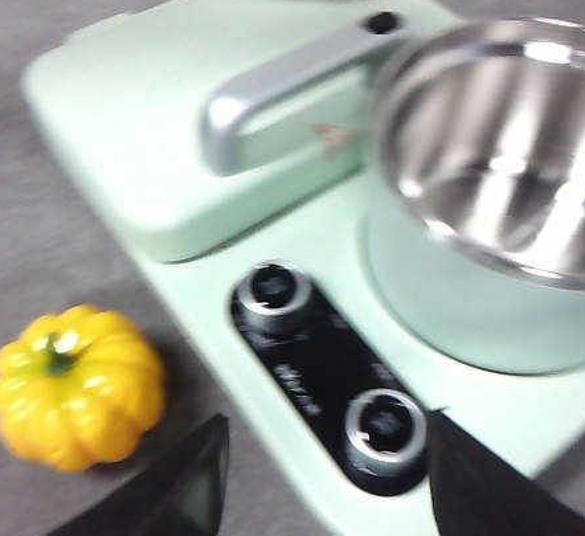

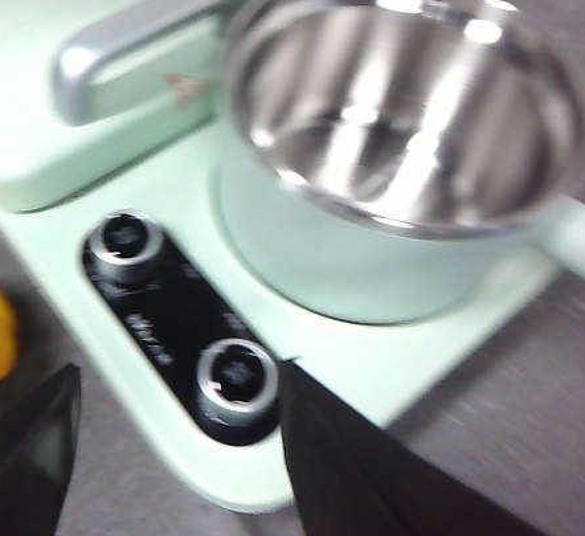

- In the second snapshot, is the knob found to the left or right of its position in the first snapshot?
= left
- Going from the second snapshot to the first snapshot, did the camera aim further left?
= yes
